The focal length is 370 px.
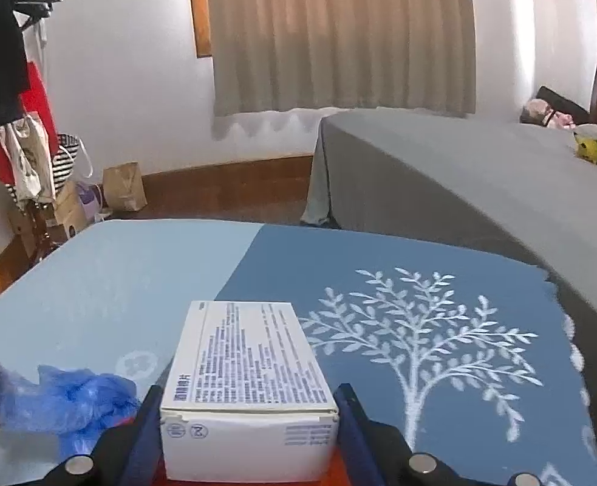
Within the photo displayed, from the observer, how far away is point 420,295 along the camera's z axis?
31.6 cm

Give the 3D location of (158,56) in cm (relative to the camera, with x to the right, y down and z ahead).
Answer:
(-71.8, -104.7, 175.9)

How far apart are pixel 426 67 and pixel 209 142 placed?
1389mm

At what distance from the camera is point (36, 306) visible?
31.0 cm

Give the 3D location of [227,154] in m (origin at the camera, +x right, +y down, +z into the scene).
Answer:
(-0.399, -0.518, 2.105)

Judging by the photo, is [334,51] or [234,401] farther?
[334,51]

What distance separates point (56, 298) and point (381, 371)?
0.318 metres

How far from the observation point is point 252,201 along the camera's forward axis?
2074 mm

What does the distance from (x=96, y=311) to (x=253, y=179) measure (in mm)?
1931

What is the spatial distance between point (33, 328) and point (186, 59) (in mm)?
1911

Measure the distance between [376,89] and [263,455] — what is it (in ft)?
7.291

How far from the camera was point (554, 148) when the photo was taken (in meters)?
1.319

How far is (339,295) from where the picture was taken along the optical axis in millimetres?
318

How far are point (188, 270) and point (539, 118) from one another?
281.1 cm

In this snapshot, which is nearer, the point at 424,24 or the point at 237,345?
the point at 237,345

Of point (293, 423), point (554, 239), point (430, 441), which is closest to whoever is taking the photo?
point (293, 423)

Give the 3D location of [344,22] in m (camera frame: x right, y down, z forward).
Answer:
(0.289, -1.244, 1.828)

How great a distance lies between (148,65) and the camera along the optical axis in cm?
176.6

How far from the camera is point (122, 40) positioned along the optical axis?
1.658 m

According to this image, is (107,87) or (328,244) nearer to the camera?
(328,244)

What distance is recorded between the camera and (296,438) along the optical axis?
97mm

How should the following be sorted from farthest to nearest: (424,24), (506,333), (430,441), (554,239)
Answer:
(424,24) > (554,239) > (506,333) > (430,441)

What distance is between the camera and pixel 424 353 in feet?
0.827
